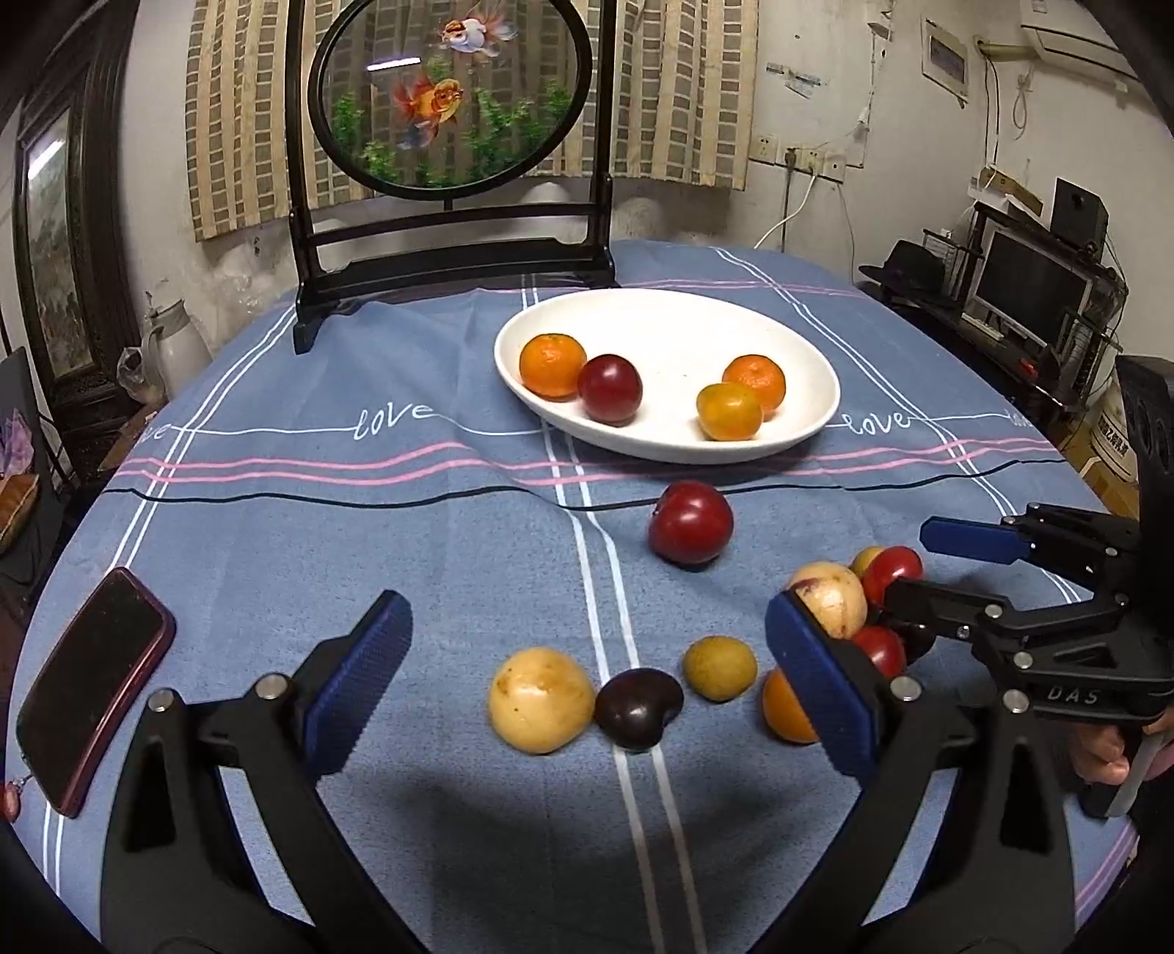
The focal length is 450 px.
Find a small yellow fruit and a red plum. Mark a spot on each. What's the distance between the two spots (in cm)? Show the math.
Small yellow fruit: pixel (720, 668), depth ≈ 14.6 cm
Red plum: pixel (690, 523), depth ≈ 19.2 cm
Offset in the image plane ≈ 4.8 cm
Depth offset = 19.2 - 14.6 = 4.6 cm
Straight-line distance = sqrt(offset in the image plane^2 + depth offset^2) = sqrt(4.8^2 + 4.6^2) = 6.6 cm
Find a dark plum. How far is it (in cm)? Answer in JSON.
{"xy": [636, 706], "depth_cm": 13.4}
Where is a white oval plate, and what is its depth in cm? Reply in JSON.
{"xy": [808, 353], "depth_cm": 33.0}
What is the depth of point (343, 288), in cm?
43.0
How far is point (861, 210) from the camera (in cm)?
105.0
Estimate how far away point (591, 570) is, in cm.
19.8
